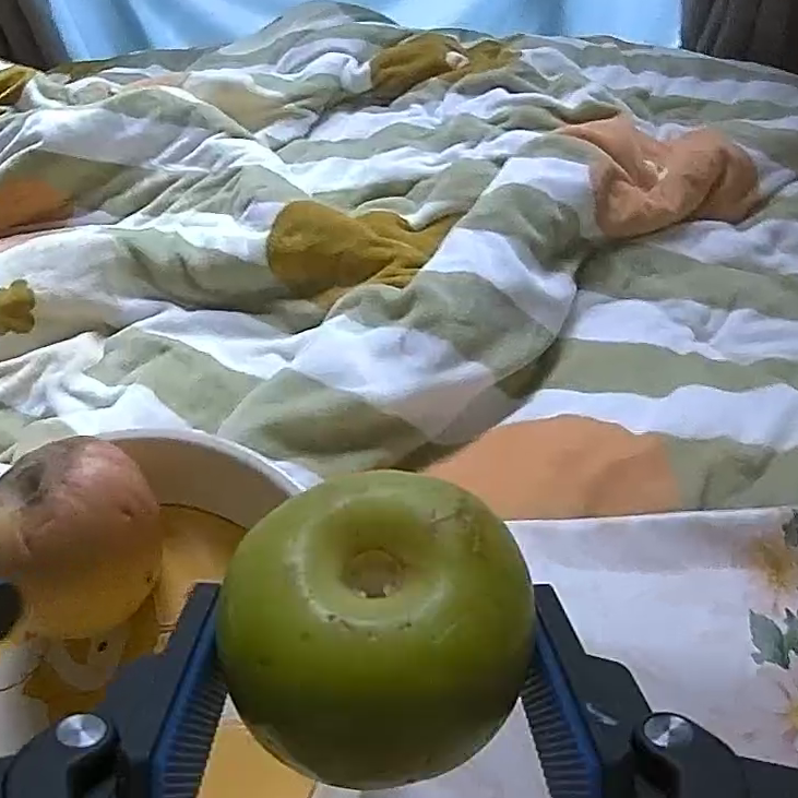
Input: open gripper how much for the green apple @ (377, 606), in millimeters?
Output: 47 millimeters
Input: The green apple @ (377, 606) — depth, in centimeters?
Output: 9.2 centimeters
